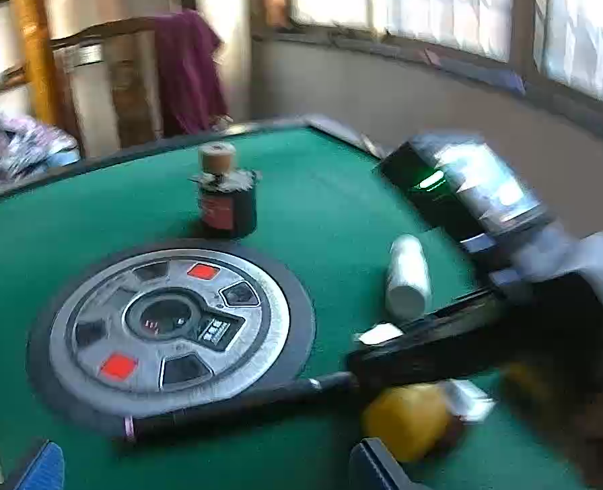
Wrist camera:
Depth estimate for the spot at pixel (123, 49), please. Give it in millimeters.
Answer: Roughly 1100 millimeters from the viewpoint.
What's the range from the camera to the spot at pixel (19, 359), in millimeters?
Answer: 255 millimeters.
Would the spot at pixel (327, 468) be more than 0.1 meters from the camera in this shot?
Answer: Yep.
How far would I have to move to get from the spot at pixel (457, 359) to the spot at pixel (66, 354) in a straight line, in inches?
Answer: Around 10.4 inches.
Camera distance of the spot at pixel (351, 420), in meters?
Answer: Looks like 0.239 meters.
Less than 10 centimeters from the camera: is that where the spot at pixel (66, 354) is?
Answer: Nope.
